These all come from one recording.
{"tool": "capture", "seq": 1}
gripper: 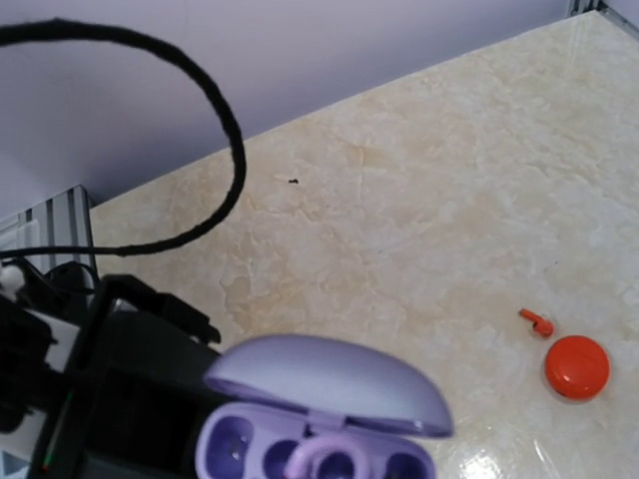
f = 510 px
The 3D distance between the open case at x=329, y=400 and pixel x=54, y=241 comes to 52.7 cm.
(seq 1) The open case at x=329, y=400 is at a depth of 11.0 cm.
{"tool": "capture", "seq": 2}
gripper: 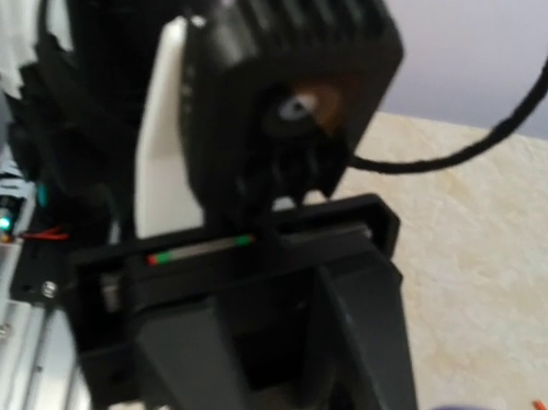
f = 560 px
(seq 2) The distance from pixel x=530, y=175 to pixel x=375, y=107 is 55.5 cm.
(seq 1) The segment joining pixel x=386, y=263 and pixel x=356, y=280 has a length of 3.1 cm.
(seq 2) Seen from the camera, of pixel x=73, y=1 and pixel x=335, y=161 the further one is pixel x=73, y=1.
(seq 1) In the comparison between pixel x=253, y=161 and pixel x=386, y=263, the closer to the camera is pixel x=386, y=263.
